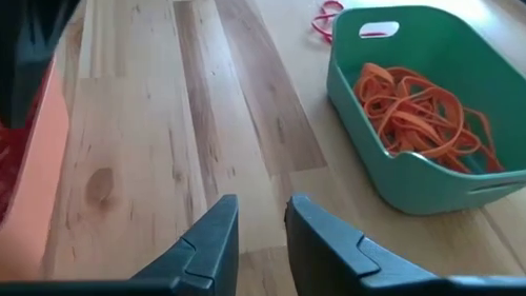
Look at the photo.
1. Check the distance from my fingertips to the teal-green basket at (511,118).
~20.6 centimeters
